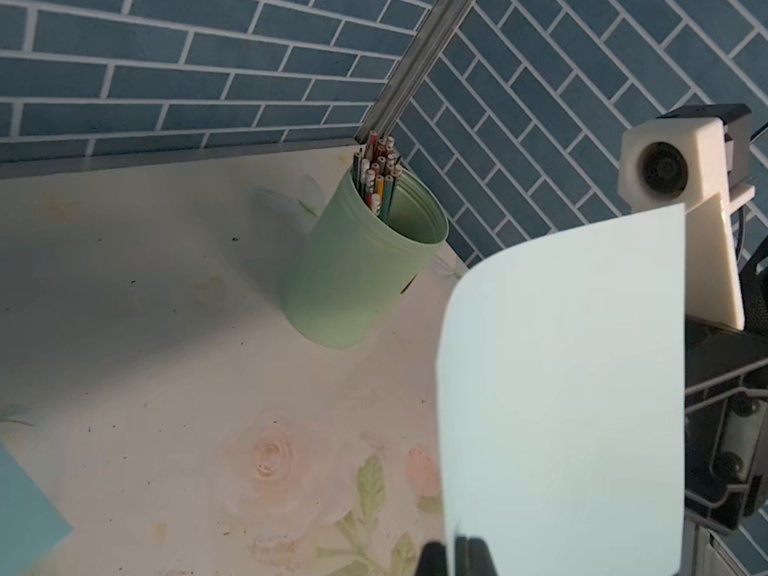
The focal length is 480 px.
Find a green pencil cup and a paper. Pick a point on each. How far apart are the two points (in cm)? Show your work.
Green pencil cup: pixel (363, 260), depth ≈ 42.4 cm
Paper: pixel (561, 347), depth ≈ 11.5 cm
Gap across the image ≈ 10.8 cm
Depth gap = 42.4 − 11.5 = 30.9 cm
Straight-line distance = √(gap across the image² + depth gap²) = √(10.8² + 30.9²) = 32.7 cm
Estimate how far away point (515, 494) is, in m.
0.109
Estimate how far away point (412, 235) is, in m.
0.497
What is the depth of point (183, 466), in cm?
35.2
